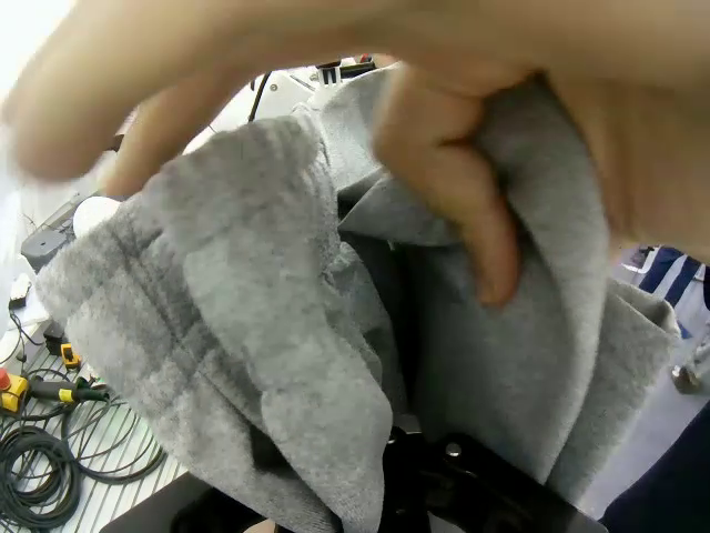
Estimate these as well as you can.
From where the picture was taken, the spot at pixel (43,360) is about seven hundred thirty-four millimetres away.
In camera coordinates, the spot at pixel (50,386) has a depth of six hundred forty-nine millimetres.
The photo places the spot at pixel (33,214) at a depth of two thousand two hundred ten millimetres.
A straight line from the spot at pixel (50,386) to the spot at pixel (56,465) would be one hundred eighty-eight millimetres long.
